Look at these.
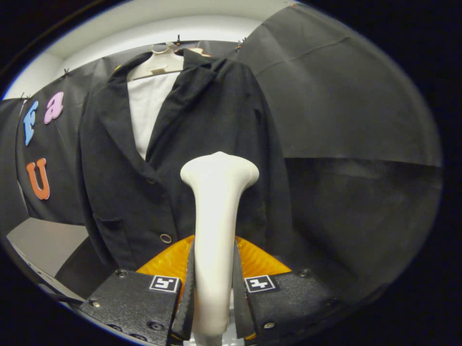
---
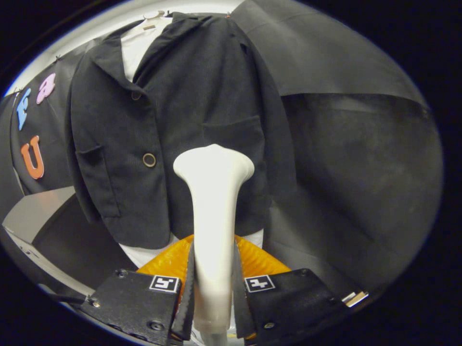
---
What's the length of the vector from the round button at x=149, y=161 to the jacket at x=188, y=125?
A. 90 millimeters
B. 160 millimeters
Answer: A
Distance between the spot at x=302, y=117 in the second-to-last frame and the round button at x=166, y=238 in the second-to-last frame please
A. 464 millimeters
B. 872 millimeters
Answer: A
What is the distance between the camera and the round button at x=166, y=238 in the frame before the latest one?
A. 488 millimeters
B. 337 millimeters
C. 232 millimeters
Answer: C
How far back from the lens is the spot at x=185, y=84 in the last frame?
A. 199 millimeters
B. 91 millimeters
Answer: A
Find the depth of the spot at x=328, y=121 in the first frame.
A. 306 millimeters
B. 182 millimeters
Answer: A
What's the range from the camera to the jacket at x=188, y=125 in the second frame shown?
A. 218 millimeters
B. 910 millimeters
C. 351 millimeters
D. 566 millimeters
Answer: A
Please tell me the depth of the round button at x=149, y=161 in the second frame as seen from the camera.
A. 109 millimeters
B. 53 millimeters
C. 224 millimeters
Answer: C
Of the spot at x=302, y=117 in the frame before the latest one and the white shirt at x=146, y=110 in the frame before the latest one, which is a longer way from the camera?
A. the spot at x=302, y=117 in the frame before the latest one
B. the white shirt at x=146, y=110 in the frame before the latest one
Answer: A
